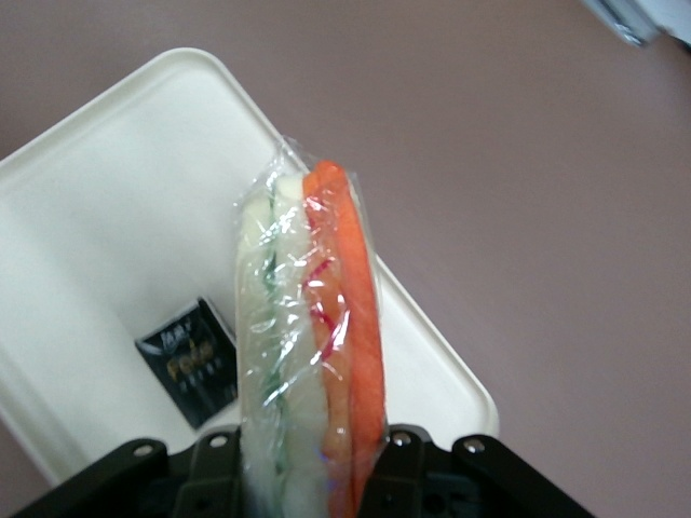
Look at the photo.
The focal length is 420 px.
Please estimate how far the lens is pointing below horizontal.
~83 degrees
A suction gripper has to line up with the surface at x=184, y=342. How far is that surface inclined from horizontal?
~4 degrees
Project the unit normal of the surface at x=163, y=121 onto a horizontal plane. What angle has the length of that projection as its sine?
~1 degree
